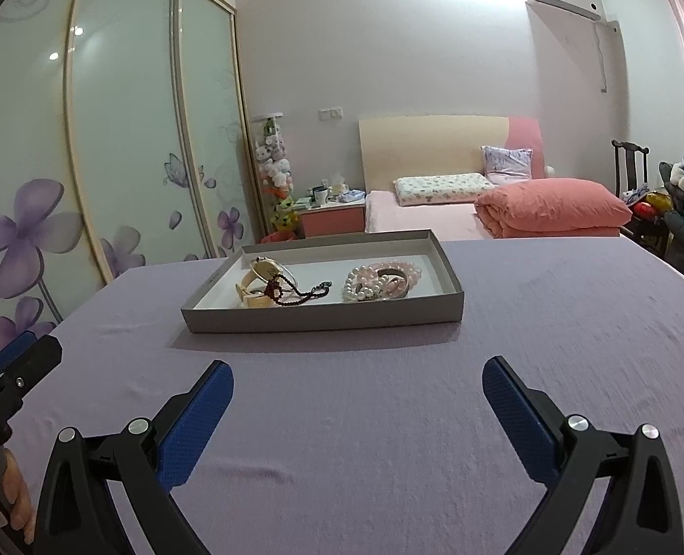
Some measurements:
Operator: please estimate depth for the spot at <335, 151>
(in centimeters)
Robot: approximately 217.8 centimeters
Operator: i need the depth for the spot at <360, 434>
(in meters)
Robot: approximately 0.197 meters
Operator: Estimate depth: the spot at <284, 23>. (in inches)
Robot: approximately 67.6 inches
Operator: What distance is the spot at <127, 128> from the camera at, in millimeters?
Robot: approximately 956 millimeters
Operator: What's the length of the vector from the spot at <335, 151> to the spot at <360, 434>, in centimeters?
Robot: approximately 226.1 centimeters
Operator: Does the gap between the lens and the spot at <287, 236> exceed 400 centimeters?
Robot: no
